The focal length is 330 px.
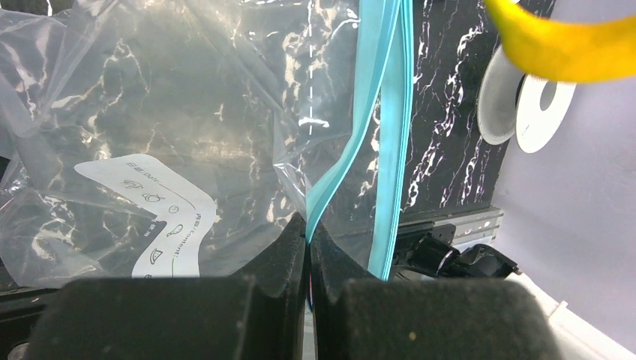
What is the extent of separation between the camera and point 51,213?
0.824 feet

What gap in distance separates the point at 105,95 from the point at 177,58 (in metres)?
0.06

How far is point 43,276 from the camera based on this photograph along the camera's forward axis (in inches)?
10.33

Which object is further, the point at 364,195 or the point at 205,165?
the point at 364,195

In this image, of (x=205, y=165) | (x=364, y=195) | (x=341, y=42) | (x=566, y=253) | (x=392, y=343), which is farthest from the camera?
(x=566, y=253)

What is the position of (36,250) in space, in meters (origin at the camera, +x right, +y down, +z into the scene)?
(-0.218, 0.053, 0.253)

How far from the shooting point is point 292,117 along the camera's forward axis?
34.7 cm

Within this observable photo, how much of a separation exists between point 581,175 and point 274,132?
611 mm

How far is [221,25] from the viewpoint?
277 millimetres

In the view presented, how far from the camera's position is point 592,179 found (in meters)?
0.59

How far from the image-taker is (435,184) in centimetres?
54.6

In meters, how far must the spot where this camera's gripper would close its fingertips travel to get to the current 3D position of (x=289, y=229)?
0.03

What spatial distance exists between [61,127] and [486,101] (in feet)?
1.90

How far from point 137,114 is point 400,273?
464 mm

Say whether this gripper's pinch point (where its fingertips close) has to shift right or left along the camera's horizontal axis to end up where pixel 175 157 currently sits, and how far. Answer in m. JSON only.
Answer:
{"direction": "left", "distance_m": 0.121}

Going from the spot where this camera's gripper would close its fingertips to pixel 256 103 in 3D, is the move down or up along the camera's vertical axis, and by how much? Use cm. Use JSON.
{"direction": "up", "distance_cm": 9.6}

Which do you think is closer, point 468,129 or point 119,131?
point 119,131

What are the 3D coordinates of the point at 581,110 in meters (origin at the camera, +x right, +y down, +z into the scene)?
(0.504, -0.136, 0.599)

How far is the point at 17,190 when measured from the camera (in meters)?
0.23

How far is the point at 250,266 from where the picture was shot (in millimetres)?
88

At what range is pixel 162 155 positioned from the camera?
284 millimetres

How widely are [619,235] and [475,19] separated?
18.29 inches

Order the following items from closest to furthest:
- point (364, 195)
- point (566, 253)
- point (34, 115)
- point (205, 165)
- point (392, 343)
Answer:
1. point (392, 343)
2. point (34, 115)
3. point (205, 165)
4. point (364, 195)
5. point (566, 253)

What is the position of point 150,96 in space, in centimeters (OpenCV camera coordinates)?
(-13.3, -7.1, 26.4)

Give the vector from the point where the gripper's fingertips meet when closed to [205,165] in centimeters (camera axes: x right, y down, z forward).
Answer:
(-9.9, -3.5, 16.0)

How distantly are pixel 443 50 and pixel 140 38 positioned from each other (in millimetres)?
382

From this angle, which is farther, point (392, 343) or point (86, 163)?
point (86, 163)
